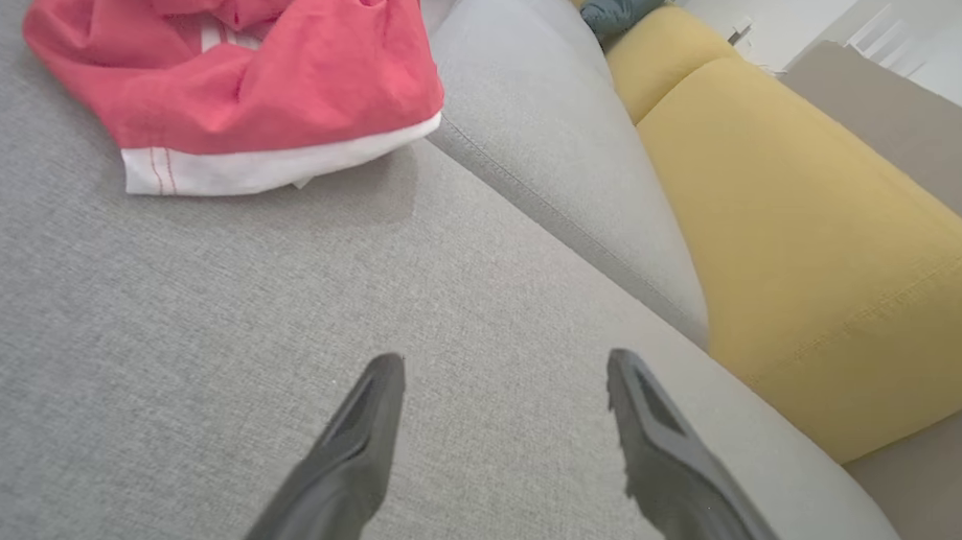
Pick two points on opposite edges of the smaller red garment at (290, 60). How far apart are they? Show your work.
Actual size ≈ 17.7 cm
Endpoints: (42, 60), (431, 60)
Size in the image = 431 - 42 = 389 px
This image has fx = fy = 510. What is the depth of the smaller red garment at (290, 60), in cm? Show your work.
Distance from the camera = focal length × actual size / size in the image = 510 × 17.7 / 389 = 23.2 cm
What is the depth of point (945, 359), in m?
0.682
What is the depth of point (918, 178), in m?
1.048
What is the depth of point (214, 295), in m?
0.197
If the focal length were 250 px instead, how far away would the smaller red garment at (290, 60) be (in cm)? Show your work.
Distance from the camera = focal length × actual size / size in the image = 250 × 17.7 / 389 = 11.4 cm
